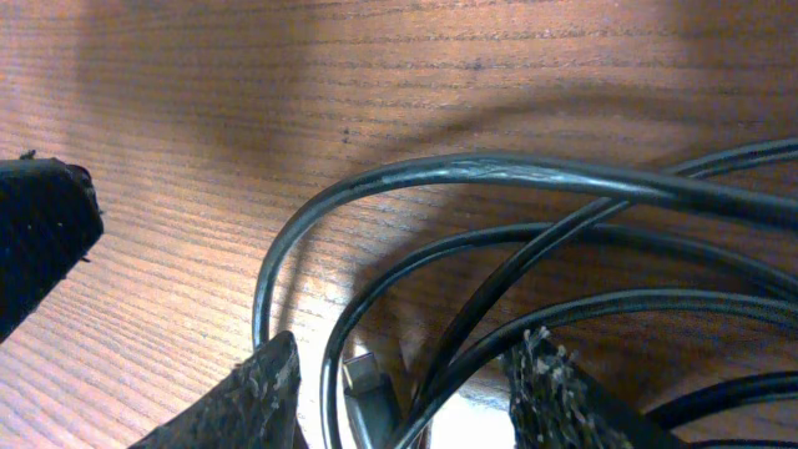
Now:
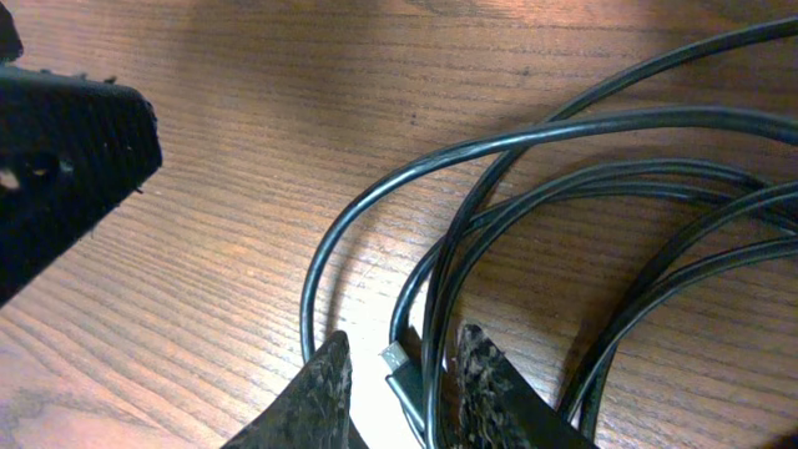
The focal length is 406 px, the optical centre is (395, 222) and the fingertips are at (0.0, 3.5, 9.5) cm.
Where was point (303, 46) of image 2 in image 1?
[217, 55]
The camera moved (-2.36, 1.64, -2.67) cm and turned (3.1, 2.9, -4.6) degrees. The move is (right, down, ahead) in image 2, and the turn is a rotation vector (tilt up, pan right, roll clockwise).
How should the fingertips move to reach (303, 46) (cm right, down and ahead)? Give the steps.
In image 1: (217, 55)
Lens distortion: small
With the camera's turn undone = (217, 55) rotated by (-3.1, -2.9, 4.6) degrees = (209, 62)
Shift in x = 209 - 303 = -94 px
Pixels from centre = 209 - 395 = -186 px
Depth = (focal length * move right - pixels from centre * move ahead) / shift = (406 * (-2.36) - (-186) * (-2.67)) / (-94) = (-958.16 - 496.62) / (-94) = -1454.78 / (-94) = 15.5 cm
Right of the camera = (x - centre x) * depth / focal length = (303 - 395) * 15.5 / 406 = -3.5 cm
Down from the camera = (y - centre y) * depth / focal length = (46 - 222) * 15.5 / 406 = -6.7 cm
Offset = (right, down, depth) - fingertips = (-3.5, -6.7, 15.5) - (0.0, 3.5, 9.5) = (-3.5, -10.2, 6.0) cm
If I closed now, would that point be between the fingertips? no
